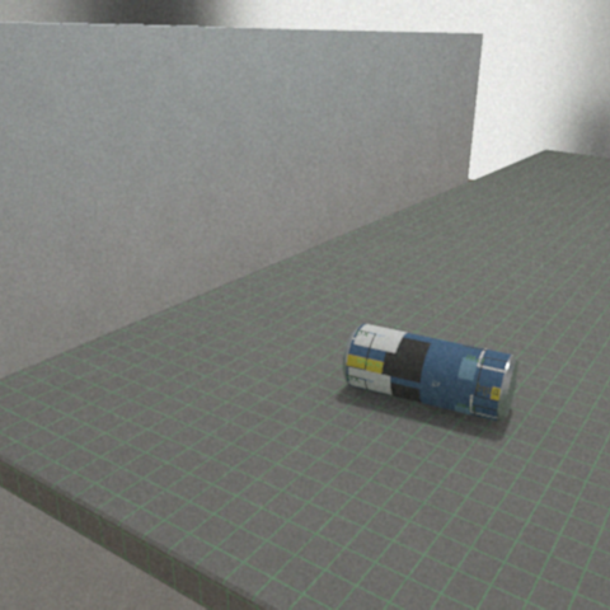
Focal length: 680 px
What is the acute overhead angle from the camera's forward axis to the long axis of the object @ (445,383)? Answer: 63 deg
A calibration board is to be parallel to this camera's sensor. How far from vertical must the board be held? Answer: 23 deg
